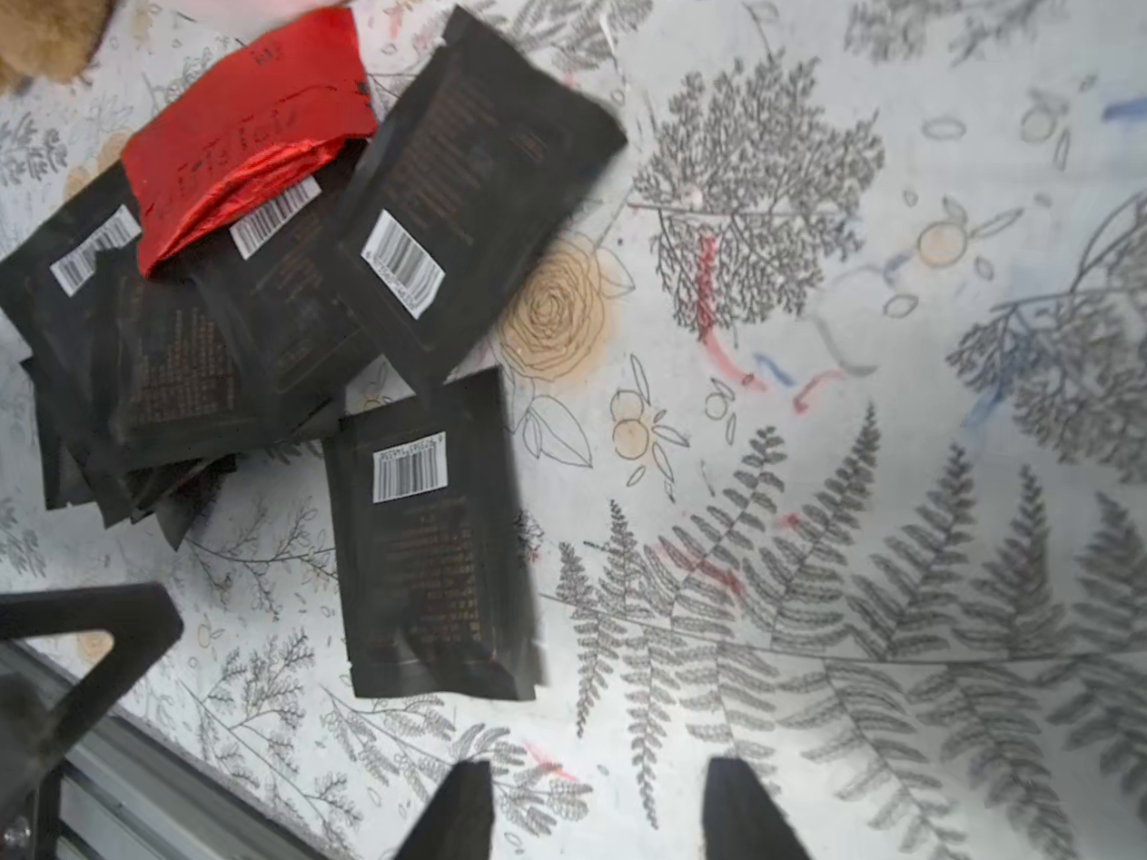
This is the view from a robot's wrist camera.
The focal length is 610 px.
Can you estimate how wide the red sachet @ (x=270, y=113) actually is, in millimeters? roughly 47 millimeters
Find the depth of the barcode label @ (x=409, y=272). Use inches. roughly 7.3 inches
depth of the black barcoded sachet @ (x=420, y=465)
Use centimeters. roughly 19.4 centimeters
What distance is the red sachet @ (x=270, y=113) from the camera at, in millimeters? roughly 200 millimeters
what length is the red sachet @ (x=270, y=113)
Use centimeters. roughly 9.6 centimeters
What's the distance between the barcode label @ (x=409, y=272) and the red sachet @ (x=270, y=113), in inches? roughly 2.9 inches
